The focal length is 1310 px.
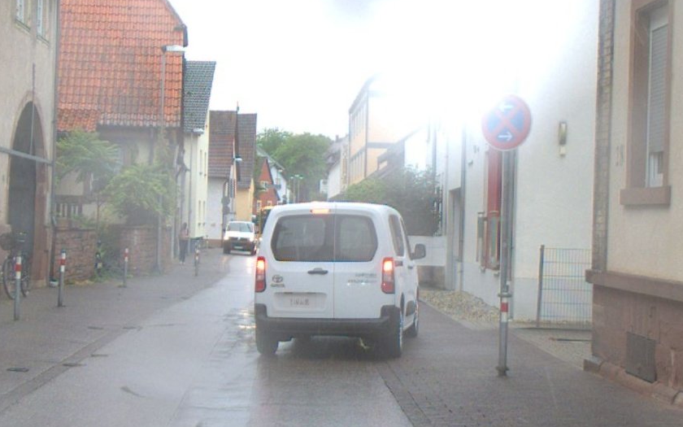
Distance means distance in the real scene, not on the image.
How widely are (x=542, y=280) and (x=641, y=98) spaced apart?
9.92 metres

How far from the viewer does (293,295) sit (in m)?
15.3

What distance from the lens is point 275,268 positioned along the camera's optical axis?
609 inches

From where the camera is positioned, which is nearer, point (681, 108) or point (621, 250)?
point (681, 108)

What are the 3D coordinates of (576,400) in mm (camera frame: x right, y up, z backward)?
(2109, -1603, -11937)

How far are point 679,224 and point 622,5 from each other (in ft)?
9.78

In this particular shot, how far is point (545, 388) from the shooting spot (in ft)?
42.6

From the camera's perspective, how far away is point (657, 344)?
41.7 ft

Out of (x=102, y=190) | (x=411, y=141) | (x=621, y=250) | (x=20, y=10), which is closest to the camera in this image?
(x=621, y=250)

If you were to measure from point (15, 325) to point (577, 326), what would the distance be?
9.51m

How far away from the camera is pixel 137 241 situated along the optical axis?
36.0 metres

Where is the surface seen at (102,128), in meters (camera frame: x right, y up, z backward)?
(-7.14, 2.42, -38.90)

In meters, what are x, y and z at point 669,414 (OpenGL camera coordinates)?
(2.76, -1.61, -11.22)

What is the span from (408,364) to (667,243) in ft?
12.0

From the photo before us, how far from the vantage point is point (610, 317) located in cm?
1427

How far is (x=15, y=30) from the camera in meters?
24.7

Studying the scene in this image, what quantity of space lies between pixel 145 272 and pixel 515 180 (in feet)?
52.2

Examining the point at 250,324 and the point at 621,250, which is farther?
the point at 250,324

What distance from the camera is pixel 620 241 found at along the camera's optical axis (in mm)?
14126

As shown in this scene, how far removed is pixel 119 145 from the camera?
130 ft

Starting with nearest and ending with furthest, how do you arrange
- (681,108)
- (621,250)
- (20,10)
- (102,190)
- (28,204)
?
1. (681,108)
2. (621,250)
3. (20,10)
4. (28,204)
5. (102,190)

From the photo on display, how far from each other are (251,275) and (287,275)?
423mm

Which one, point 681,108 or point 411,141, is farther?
point 411,141
